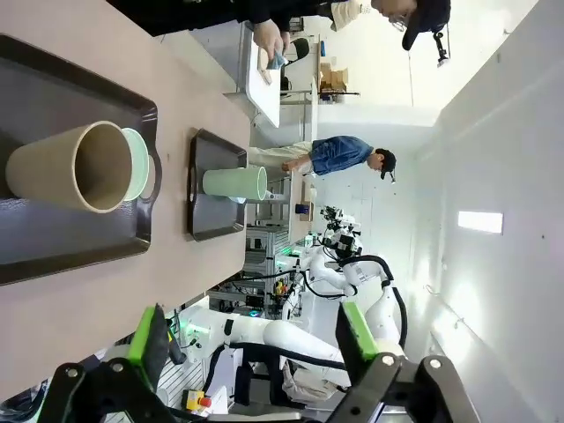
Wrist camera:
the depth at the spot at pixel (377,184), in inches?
195.0
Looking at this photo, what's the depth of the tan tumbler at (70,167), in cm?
23.1
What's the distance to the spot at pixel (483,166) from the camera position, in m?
2.645
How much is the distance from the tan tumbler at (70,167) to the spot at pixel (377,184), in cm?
508.3
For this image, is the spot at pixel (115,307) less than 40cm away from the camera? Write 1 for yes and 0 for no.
0
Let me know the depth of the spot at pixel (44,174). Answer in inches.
9.7
